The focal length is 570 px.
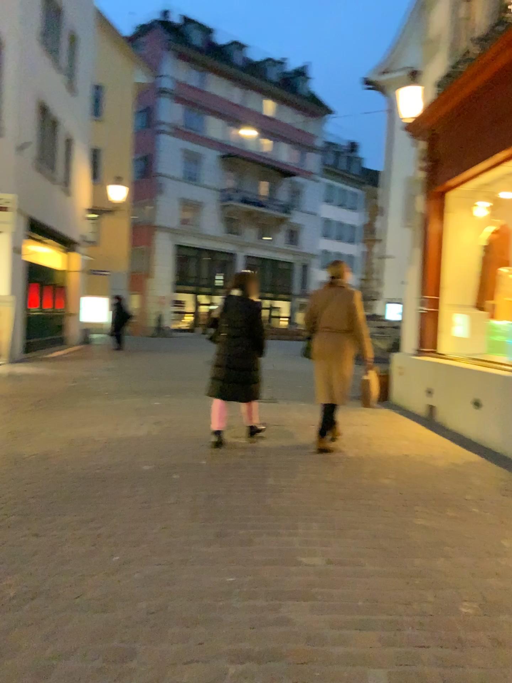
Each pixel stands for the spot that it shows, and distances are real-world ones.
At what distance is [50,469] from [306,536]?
7.07 feet

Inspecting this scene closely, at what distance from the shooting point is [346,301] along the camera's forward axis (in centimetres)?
493

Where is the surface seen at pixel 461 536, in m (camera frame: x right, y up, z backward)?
(1.10, -1.08, -3.02)

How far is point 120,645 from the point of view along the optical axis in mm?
2064

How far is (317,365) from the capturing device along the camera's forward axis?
16.2ft

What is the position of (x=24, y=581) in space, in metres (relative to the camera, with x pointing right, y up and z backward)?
(-1.03, -1.10, -2.52)

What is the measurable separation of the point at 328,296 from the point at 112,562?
2.98m

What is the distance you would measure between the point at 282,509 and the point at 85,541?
3.82ft

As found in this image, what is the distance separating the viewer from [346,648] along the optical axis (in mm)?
2041

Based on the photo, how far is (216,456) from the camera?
186 inches

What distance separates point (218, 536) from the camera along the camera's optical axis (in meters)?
3.04

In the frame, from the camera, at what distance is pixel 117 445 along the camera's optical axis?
4.96 metres

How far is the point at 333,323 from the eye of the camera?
4.91 m

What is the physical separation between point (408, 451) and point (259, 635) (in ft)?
10.1

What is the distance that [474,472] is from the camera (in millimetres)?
4234

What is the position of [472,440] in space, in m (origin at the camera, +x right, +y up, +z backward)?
(1.89, -0.92, -4.93)

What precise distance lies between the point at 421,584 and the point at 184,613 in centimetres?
105
